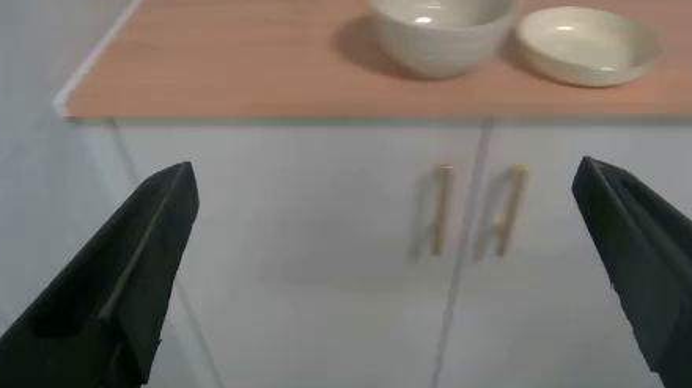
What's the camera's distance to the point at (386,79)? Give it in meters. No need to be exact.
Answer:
Estimated at 0.48 meters.
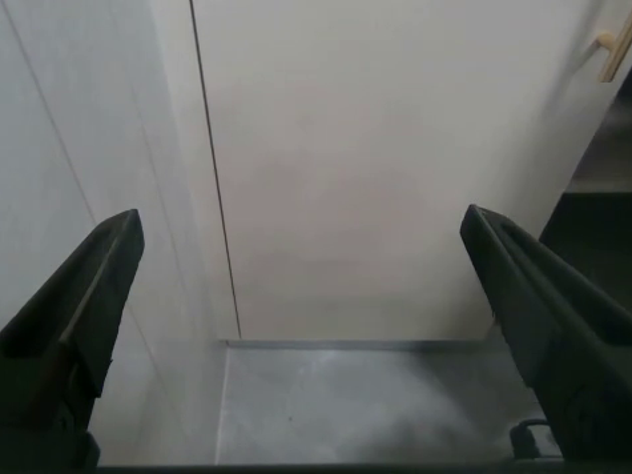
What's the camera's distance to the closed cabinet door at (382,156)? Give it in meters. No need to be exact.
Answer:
Estimated at 0.49 meters.
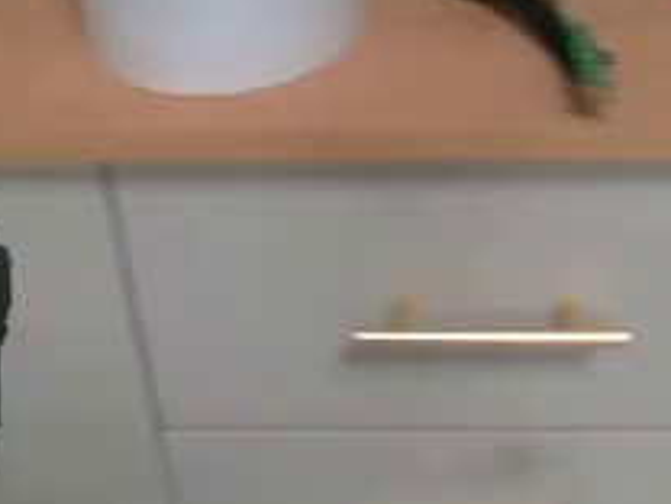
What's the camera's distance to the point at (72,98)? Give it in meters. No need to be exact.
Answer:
Estimated at 0.47 meters.
